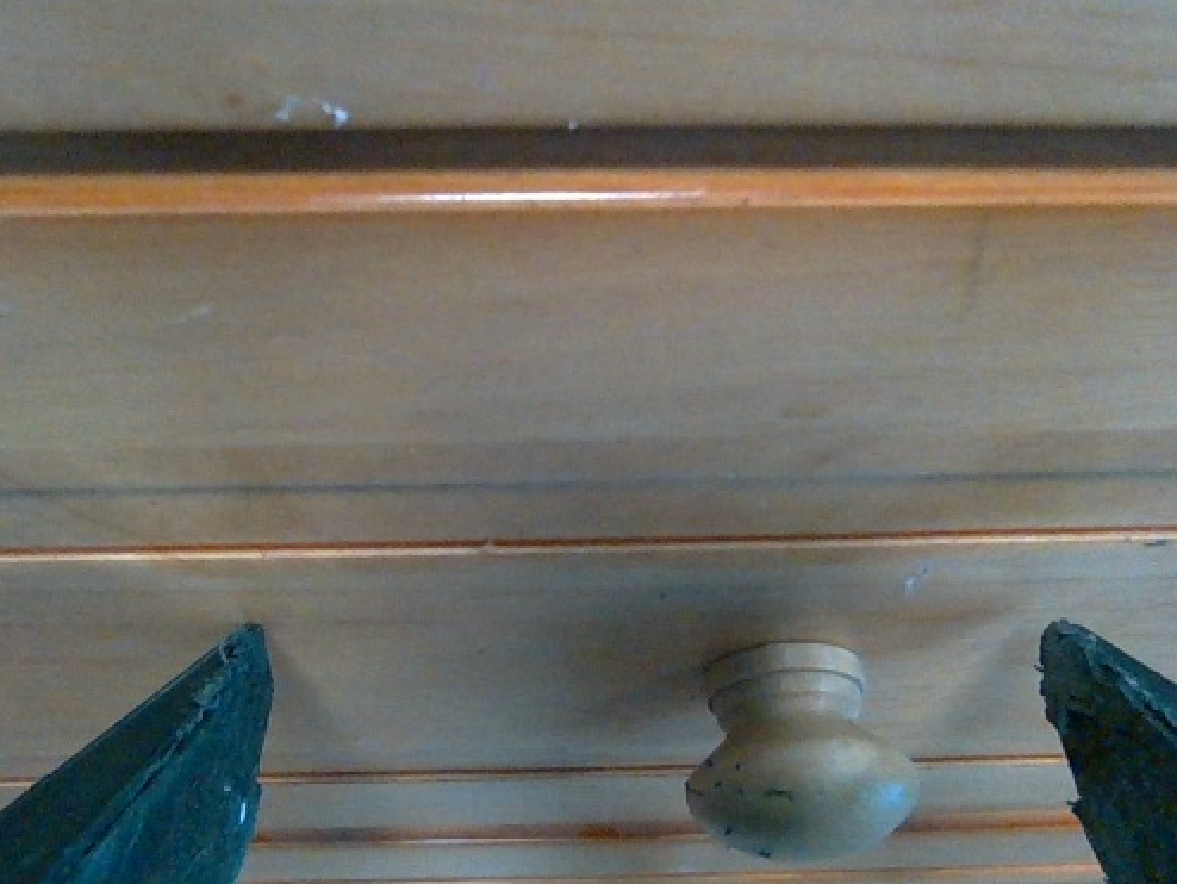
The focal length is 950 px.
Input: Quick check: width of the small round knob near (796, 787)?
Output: 1.9 cm
